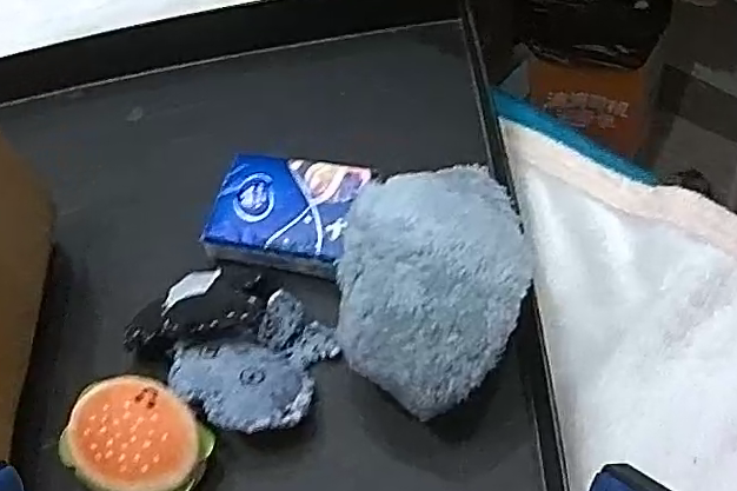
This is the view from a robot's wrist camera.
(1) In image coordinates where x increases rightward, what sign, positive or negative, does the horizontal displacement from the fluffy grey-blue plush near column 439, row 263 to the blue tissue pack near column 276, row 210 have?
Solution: Negative.
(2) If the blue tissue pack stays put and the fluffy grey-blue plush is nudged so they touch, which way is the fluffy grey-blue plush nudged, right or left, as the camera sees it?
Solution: Left.
